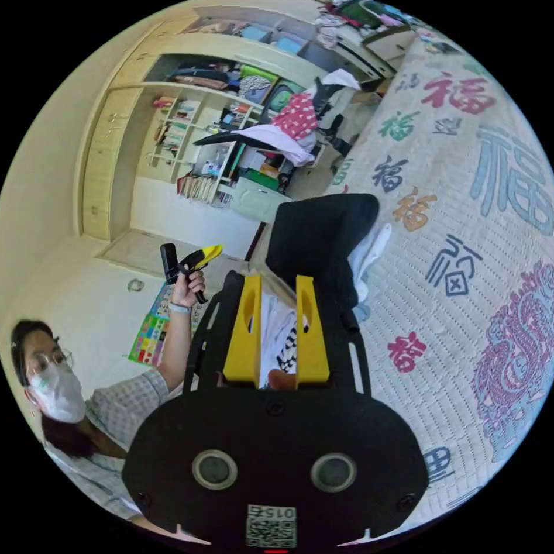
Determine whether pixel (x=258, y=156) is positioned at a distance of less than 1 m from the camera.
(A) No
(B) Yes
A
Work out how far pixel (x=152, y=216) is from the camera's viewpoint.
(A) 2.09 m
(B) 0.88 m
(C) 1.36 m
A
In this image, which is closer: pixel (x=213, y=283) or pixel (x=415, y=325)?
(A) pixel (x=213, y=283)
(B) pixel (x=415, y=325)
B
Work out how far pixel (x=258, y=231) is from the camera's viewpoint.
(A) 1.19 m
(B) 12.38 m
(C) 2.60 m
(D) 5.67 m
C
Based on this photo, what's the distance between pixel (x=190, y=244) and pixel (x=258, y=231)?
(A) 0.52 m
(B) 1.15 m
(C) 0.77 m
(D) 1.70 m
B
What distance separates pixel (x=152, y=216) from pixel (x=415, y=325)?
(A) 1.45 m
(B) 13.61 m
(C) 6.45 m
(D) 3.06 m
D
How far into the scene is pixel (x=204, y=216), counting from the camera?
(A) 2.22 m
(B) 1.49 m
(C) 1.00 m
A
